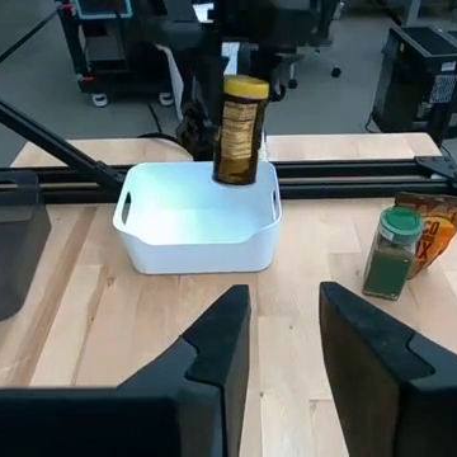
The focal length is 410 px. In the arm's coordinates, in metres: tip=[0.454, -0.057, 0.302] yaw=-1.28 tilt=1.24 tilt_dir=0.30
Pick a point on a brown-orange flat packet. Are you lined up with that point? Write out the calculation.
Brown-orange flat packet: at (433, 229)
Where the gripper would land if lowered straight down: below the image
Offset right in the image ≈ 0.198 m
Offset up in the image ≈ 0.280 m
Image right, in the arm's axes = (cos(yaw), sin(yaw)) = (cos(-1.28), sin(-1.28)) = (0.287, -0.958)
Image up, in the arm's axes = (-sin(yaw), cos(yaw)) = (0.958, 0.287)
Move = offset right × image right + offset up × image up = 0.198 × (0.287, -0.958) + 0.280 × (0.958, 0.287) = (0.325, -0.109) m
Target = tip + move = (0.454, -0.057) + (0.325, -0.109) = (0.779, -0.166) m
Length of the move = √(0.325² + (-0.109)²) = 0.343 m
Lined up (within 0.02 m)? 0.343 ≥ 0.02, so no
